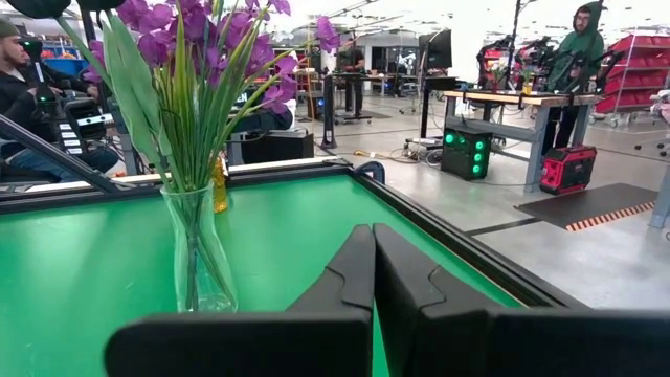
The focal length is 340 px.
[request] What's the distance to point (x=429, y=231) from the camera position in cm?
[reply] 50.8 centimetres
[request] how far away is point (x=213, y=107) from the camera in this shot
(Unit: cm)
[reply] 29.9 centimetres
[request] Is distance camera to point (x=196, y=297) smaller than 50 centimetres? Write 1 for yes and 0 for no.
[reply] 1
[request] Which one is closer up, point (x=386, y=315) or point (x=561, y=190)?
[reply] point (x=386, y=315)
